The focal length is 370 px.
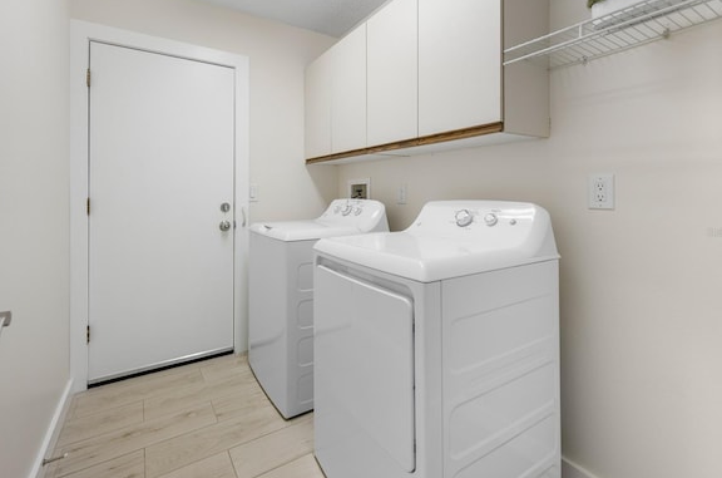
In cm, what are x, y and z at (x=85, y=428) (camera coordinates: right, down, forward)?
(-130, 89, 173)

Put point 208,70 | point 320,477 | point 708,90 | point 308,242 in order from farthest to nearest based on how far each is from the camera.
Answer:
point 208,70
point 308,242
point 320,477
point 708,90

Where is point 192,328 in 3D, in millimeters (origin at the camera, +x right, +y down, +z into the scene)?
(-1094, 575, 2380)

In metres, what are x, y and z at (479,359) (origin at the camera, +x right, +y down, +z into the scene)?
(0.34, 0.34, 1.08)

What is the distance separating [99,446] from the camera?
5.29ft

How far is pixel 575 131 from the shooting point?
4.51ft

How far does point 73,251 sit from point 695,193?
2.72 metres

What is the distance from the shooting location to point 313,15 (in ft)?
8.11

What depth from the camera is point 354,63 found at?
208cm

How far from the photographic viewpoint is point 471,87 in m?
1.38

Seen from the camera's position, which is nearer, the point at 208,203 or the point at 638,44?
the point at 638,44

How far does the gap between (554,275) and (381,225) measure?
3.25 ft

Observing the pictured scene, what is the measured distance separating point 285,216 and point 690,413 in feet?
7.50

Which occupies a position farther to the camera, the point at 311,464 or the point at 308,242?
the point at 308,242

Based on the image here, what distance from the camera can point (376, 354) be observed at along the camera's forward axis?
1.11 m

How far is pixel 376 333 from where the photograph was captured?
1109 mm

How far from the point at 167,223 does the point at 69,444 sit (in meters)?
1.19

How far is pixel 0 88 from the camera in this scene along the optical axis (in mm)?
1033

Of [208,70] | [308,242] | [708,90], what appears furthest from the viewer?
[208,70]

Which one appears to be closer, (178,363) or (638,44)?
(638,44)

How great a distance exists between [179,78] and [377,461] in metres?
2.31

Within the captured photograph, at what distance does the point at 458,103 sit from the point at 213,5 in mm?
1864

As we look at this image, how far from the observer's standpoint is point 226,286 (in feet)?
8.12
